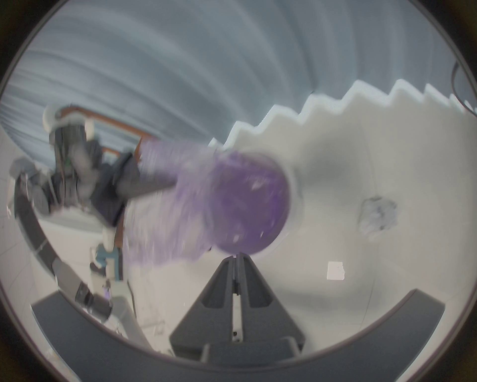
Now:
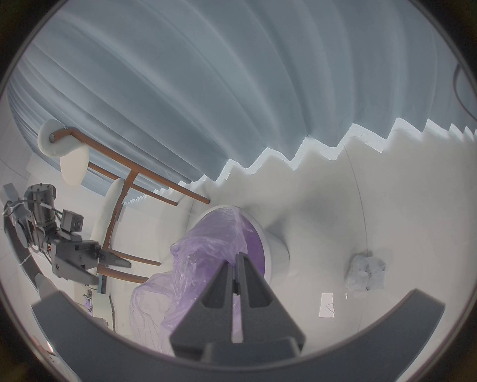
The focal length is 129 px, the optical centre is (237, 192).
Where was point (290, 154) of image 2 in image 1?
[298, 107]
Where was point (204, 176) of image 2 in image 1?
[213, 140]
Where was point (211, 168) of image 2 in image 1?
[218, 132]
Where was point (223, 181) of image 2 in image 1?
[231, 145]
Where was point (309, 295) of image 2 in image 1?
[325, 241]
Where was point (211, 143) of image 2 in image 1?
[217, 106]
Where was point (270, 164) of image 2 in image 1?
[277, 122]
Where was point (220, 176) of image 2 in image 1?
[228, 140]
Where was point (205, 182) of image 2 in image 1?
[213, 147]
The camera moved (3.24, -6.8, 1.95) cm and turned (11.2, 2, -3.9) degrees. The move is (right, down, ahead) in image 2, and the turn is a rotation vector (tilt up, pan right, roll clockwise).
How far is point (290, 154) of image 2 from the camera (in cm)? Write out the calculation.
Match in image 1: (298, 107)
Lens distortion: too large to triangulate
Estimated depth ≈ 44.8 cm
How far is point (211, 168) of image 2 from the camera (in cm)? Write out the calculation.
Match in image 1: (218, 132)
Lens distortion: small
With the camera's turn undone = (218, 132) rotated by (-11.2, -2, 3.9) degrees = (218, 159)
Shift in y = 159 − 168 = -9 px, too small to triangulate
Estimated depth ≈ 64.8 cm
